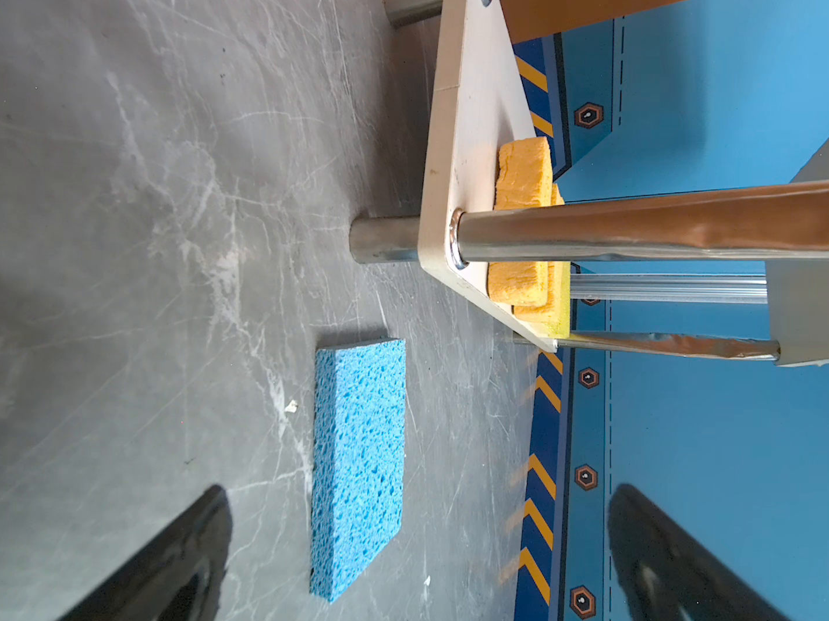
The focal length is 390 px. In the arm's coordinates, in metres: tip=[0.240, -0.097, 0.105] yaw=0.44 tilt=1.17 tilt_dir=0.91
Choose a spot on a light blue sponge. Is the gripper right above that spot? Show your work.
Light blue sponge: pixel (360, 373)
Where the gripper would land: (160, 440)
Error right in the picture: about 0.099 m
Error up in the picture: about 0.002 m
Picture right, in the arm's axes = (cos(yaw), sin(yaw)) = (cos(0.44), sin(0.44)) = (0.905, 0.426)
Picture up, in the arm's axes = (-sin(yaw), cos(yaw)) = (-0.426, 0.905)
Move = error right * picture right + error up * picture up = 0.099 * (0.905, 0.426) + 0.002 * (-0.426, 0.905) = (0.089, 0.044) m
Goal = tip + move = (0.240, -0.097) + (0.089, 0.044) = (0.329, -0.053) m
Distance to move = sqrt(0.089^2 + 0.044^2) = 0.099 m
Lined up (within 0.02 m)? 0.099 >= 0.02, so no
